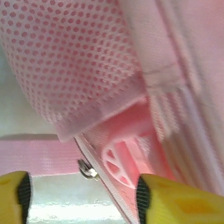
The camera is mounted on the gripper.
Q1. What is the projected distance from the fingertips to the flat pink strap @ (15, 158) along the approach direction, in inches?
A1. 2.0

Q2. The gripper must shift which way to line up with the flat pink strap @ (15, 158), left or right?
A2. left

